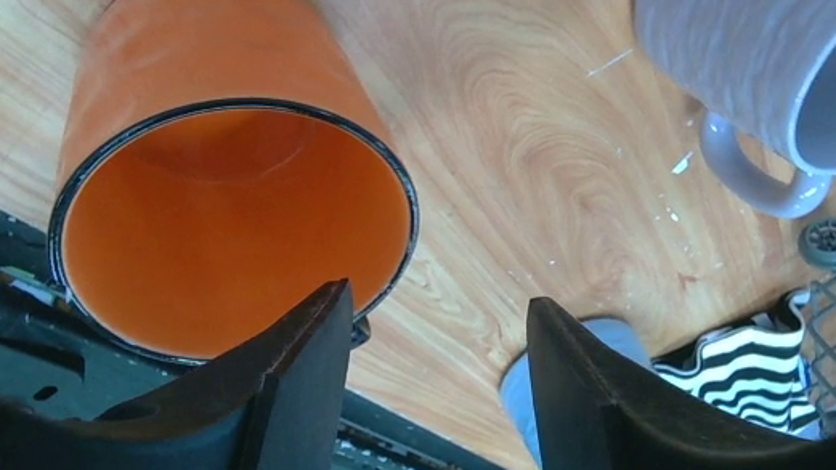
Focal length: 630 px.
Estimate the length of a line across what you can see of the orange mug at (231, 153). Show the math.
Real size ≈ 7.2 cm
Edge pixels: (56, 201), (375, 115)
Apparent size = √((375 - 56)² + (201 - 115)²) = 330 px
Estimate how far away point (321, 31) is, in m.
0.190
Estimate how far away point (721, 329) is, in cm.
48.6
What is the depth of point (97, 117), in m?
0.134
